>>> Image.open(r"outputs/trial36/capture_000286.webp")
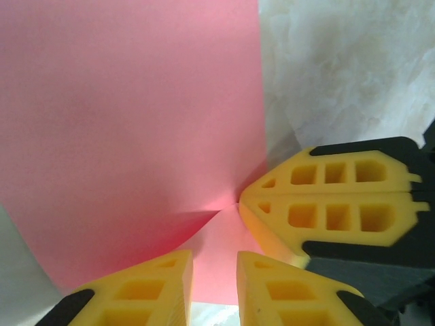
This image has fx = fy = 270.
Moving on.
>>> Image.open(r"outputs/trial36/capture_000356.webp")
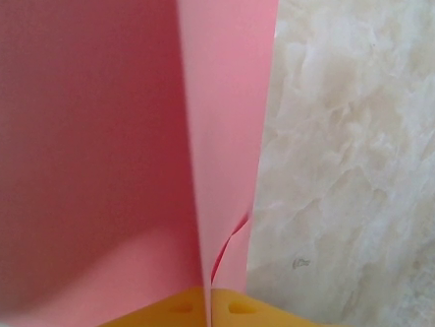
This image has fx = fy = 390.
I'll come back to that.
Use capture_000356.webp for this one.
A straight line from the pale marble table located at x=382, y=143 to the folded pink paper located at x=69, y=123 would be 16.4 cm long.
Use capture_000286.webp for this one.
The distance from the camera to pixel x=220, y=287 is 12.9 cm.
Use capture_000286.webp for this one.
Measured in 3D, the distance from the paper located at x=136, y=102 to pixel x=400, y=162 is 9.1 cm.
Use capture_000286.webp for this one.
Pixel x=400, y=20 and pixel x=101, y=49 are 18.2 cm apart.
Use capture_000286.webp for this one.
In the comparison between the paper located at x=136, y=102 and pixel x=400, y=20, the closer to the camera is the paper located at x=136, y=102.
